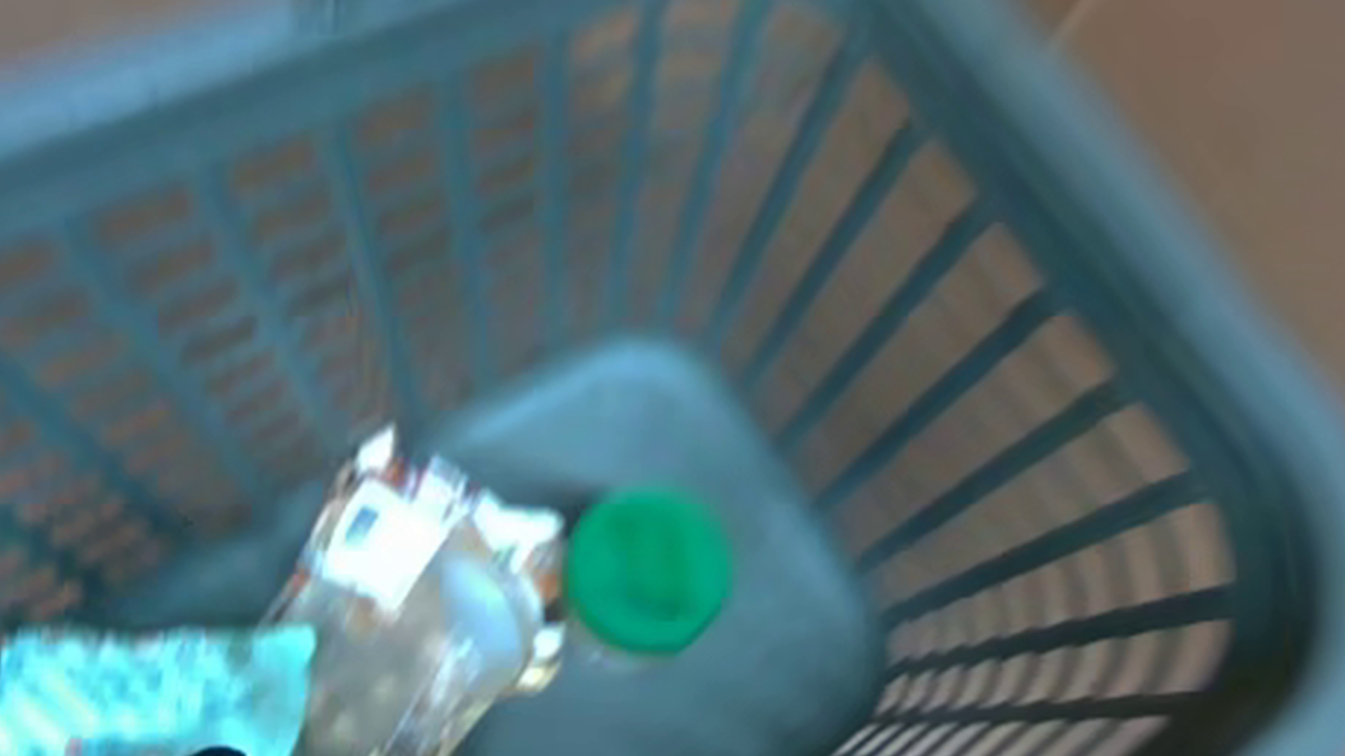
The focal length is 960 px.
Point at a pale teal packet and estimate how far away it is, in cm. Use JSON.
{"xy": [121, 707], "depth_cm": 36.7}
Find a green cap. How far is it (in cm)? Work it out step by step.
Pixel: (651, 572)
Opposite edges: (564, 571), (734, 571)
Size in pixels = 734 - 564 = 170 px
Real size ≈ 6.9 cm
Depth = focal length × real size / size in pixels = 960 × 6.9 / 170 = 39.0 cm
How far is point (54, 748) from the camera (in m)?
0.354
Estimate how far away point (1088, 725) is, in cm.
27.7
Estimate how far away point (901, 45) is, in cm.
29.6
